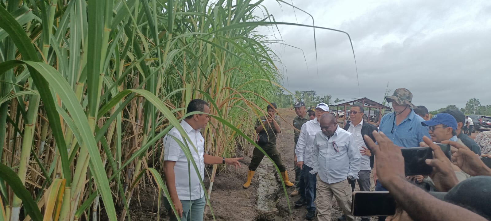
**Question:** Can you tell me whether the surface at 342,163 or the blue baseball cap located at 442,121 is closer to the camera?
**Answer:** the blue baseball cap located at 442,121

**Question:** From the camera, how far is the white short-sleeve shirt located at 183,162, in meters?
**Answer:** about 3.06 m

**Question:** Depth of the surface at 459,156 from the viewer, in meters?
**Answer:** about 1.75 m

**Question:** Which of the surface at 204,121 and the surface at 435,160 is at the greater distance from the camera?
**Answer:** the surface at 204,121

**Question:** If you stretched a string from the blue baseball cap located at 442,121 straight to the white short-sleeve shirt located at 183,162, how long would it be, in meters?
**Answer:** about 2.13 m

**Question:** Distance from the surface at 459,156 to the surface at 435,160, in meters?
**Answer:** about 0.14 m

